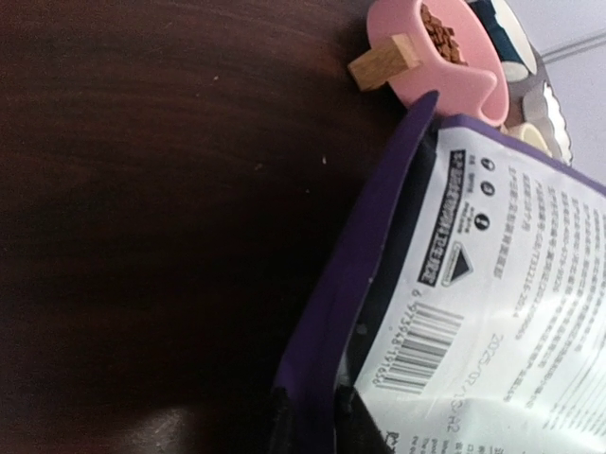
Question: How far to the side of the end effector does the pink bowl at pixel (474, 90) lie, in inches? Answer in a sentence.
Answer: My estimate is 3.5 inches to the right.

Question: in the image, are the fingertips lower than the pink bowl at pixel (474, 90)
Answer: Yes.

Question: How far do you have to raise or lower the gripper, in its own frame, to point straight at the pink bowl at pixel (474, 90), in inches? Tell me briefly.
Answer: Should be 3.9 inches up.

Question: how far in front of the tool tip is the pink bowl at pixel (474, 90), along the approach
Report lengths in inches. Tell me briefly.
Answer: 4.2 inches in the pointing direction.

